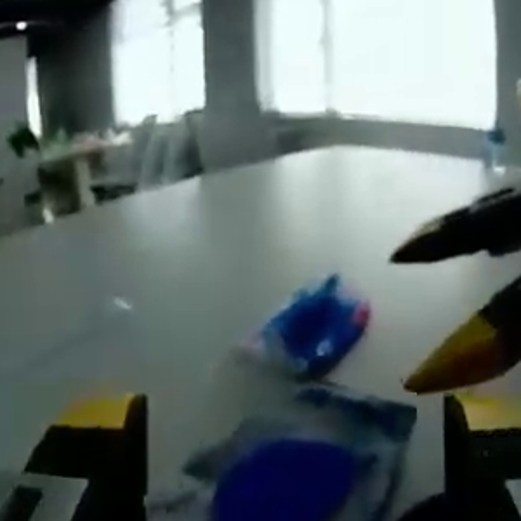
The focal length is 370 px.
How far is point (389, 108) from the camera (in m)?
2.175
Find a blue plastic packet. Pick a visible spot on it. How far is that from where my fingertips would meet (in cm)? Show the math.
Where the fingertips would meet: at (286, 386), depth ≈ 12.4 cm
Blue plastic packet: at (315, 330), depth ≈ 37.5 cm
Ahead = object depth - fingertip depth = 37.5 - 12.4 = 25.1 cm
Right of the fingertips ≈ 2.5 cm
Down from the fingertips ≈ 4.0 cm
Distance = √(ahead² + right² + down²) = √(25.1² + 2.5² + 4.0²) = 25.5 cm
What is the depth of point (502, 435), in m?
0.078
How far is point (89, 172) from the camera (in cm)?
309.9
